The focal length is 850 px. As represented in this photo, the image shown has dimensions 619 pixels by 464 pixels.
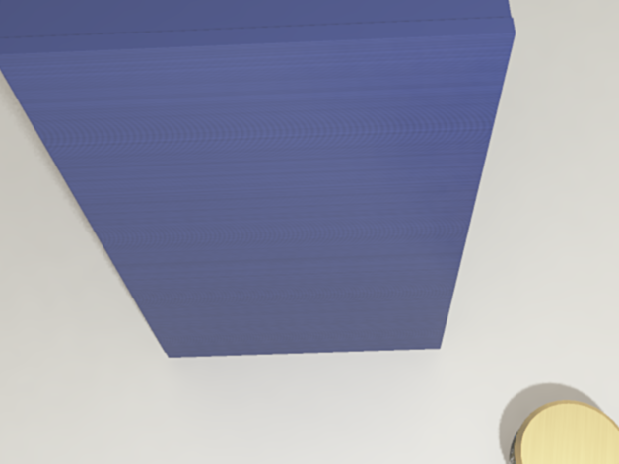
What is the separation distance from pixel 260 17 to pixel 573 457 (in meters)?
0.416

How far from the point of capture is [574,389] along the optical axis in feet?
2.213

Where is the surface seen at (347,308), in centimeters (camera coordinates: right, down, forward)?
(2.8, 5.6, 61.9)

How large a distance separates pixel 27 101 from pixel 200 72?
0.085m

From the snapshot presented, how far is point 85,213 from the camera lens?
1.602 ft

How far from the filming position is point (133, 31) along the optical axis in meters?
0.368

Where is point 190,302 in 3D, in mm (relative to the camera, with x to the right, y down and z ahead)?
(-84, 50, 605)

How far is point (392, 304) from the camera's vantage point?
613 millimetres

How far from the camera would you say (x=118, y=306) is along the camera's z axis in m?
0.729

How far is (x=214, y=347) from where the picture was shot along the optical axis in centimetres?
68.5

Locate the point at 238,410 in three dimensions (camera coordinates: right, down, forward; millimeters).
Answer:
(-57, 142, 681)

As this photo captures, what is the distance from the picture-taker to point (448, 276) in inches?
22.50

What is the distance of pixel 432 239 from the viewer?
52.4 centimetres

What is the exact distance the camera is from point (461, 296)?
717mm
